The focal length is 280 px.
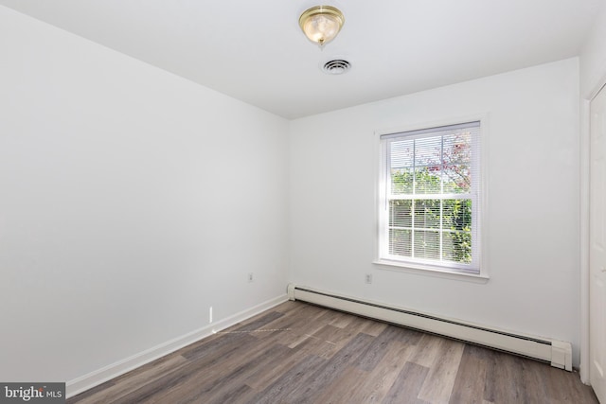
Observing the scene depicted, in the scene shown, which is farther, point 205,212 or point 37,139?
point 205,212

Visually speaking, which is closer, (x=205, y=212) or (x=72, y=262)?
(x=72, y=262)

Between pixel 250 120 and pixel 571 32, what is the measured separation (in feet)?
9.69

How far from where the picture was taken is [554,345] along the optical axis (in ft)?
7.56

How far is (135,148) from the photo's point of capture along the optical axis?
7.88ft

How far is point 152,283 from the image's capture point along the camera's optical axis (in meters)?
2.50

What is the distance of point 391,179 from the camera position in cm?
334

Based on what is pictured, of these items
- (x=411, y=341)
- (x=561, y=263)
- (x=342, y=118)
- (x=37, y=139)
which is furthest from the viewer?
(x=342, y=118)

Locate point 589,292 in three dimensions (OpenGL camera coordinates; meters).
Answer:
(2.15, -0.68, -2.12)

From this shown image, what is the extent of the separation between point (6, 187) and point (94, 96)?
0.85 meters

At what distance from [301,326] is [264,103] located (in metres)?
2.64

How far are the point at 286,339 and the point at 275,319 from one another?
20.1 inches

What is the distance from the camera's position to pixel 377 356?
254cm

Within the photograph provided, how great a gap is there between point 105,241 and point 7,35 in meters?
1.46

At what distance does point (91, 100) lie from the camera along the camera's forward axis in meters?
2.14

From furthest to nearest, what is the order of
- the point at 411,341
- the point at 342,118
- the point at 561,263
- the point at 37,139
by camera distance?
the point at 342,118 → the point at 411,341 → the point at 561,263 → the point at 37,139

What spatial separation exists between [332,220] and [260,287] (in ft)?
4.13

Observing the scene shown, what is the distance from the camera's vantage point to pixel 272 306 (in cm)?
373

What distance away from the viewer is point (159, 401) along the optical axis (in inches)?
76.9

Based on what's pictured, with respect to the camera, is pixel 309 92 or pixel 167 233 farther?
pixel 309 92

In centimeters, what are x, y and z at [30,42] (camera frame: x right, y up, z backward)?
(-179, 105, -187)

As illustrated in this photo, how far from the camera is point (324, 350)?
263cm

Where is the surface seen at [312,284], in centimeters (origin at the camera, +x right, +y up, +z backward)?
(14, -113, -388)
